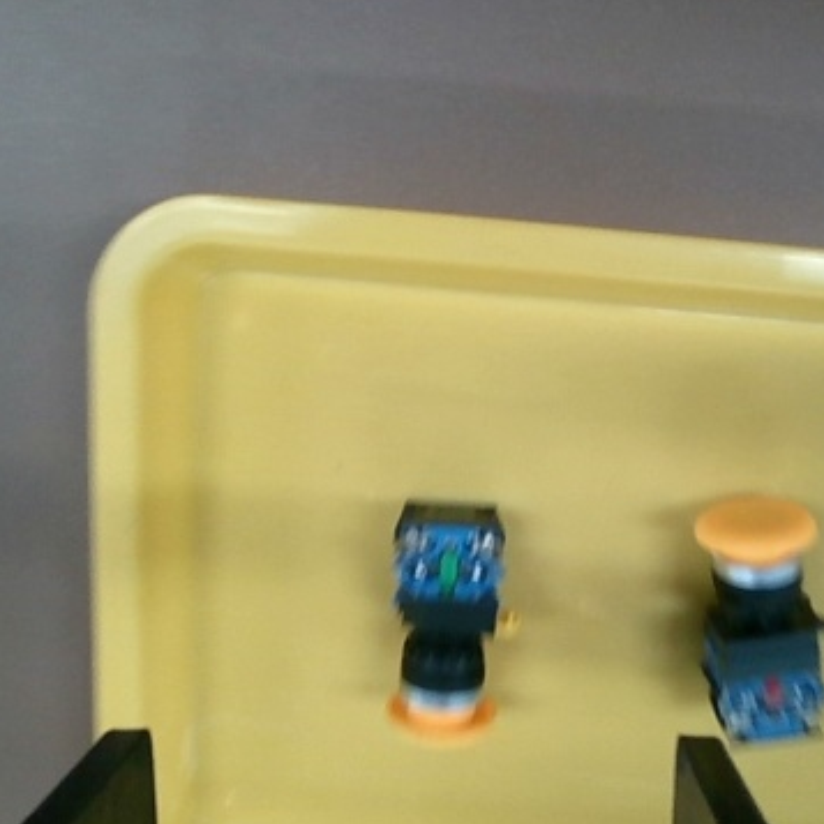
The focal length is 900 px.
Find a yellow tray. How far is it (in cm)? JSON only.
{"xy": [308, 368], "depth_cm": 30.2}
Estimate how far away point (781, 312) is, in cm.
29.7
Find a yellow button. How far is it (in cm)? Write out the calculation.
Position in the image: (760, 532)
Opposite edges: (695, 530), (815, 530)
Size in the image = 815 - 695 = 120 px
Actual size ≈ 3.8 cm
Depth = focal length * actual size / size in the image = 900 * 3.8 / 120 = 28.5 cm
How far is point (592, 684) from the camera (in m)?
0.33
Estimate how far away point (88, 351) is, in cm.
30.1
